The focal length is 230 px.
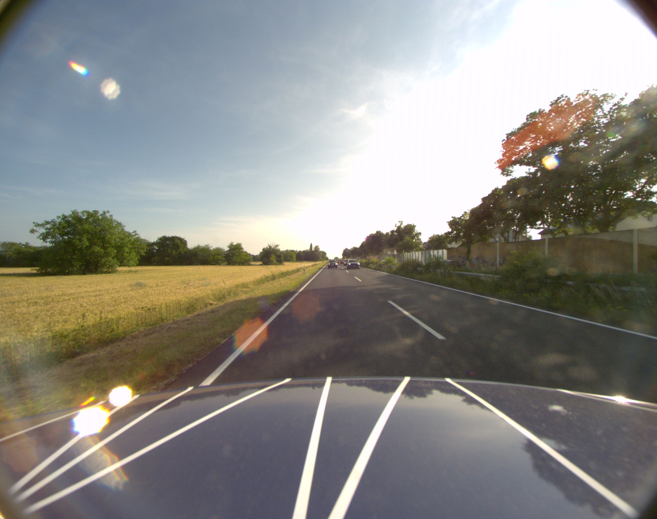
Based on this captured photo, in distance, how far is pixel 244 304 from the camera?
9.64 m

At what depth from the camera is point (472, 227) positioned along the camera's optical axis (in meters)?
33.6

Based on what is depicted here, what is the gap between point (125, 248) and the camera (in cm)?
3593

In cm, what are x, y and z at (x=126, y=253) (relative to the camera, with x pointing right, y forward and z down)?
(-3198, 3624, -135)

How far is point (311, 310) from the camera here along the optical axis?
25.5 feet

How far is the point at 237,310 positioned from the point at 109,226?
4024 centimetres

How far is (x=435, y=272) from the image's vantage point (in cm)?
1569

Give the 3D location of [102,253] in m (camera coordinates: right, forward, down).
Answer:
(-33.56, 34.03, -1.27)

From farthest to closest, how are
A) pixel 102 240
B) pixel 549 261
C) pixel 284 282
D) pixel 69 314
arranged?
pixel 102 240 > pixel 284 282 > pixel 69 314 > pixel 549 261

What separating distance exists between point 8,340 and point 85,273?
3925 centimetres

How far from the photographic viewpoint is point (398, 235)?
7708 centimetres

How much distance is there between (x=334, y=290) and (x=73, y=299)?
46.0 ft

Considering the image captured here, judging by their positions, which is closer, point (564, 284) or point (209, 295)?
point (564, 284)

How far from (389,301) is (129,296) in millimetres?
14647

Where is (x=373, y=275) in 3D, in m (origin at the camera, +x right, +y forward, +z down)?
(4.34, 22.65, 1.28)

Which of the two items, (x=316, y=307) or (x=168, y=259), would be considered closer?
(x=316, y=307)

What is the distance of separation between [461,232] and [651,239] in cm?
2449

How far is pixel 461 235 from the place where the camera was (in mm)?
38510

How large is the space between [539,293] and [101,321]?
1453 cm

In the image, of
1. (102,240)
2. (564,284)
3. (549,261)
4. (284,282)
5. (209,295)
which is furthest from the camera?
(102,240)

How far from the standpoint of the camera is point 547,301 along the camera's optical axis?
6.76 m

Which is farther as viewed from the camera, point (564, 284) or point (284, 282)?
point (284, 282)

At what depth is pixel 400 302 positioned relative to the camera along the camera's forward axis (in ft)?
28.7
